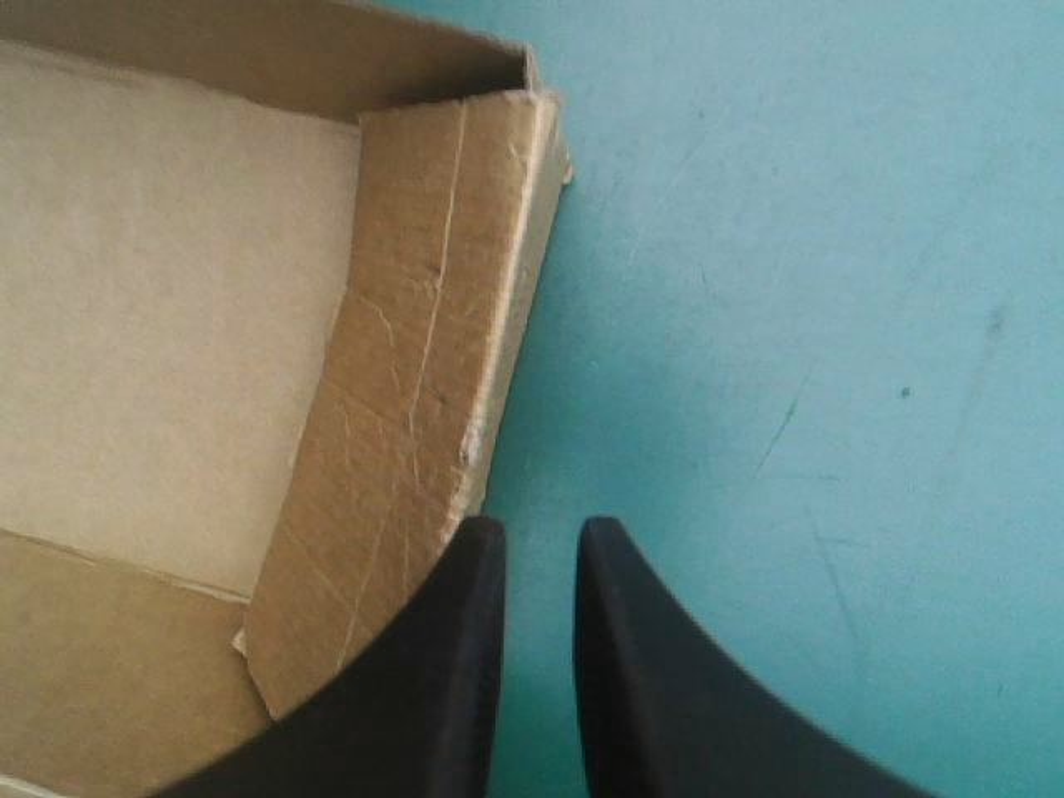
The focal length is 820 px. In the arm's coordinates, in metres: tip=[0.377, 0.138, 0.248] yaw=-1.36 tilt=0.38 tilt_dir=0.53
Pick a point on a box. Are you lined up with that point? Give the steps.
Box: pixel (278, 206)
Where the gripper would land: (589, 453)
Gap right in the image ≈ -0.110 m
Gap up in the image ≈ 0.084 m
Image right, in the arm's axes = (cos(yaw), sin(yaw)) = (cos(-1.36), sin(-1.36)) = (0.209, -0.978)
Image up, in the arm's axes = (-sin(yaw), cos(yaw)) = (0.978, 0.209)
Move = gap right × image right + gap up × image up = -0.110 × (0.209, -0.978) + 0.084 × (0.978, 0.209) = (0.059, 0.125) m
Target = tip + move = (0.377, 0.138) + (0.059, 0.125) = (0.436, 0.263) m
Length of the move = √(0.059² + 0.125²) = 0.138 m
Lined up (within 0.02 m)? 0.138 ≥ 0.02, so no
